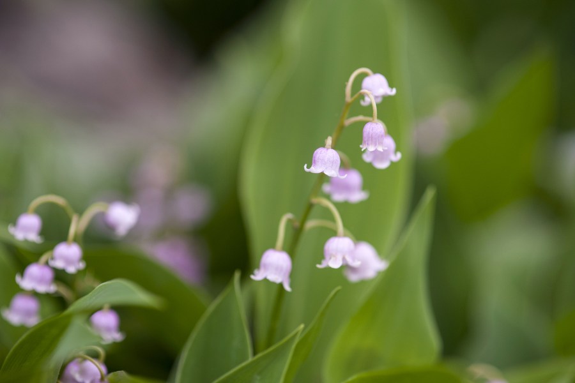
est. length of the out-of-focus flower located at column 180, row 258:
1.5 centimetres
the blurred green leaf located at column 504, row 140 distance from lens:
28.6 centimetres
the pink flower bell located at column 366, row 263 range from camera:
18.6 centimetres
longest side of the flower cluster located at column 340, row 193:
4.1 centimetres
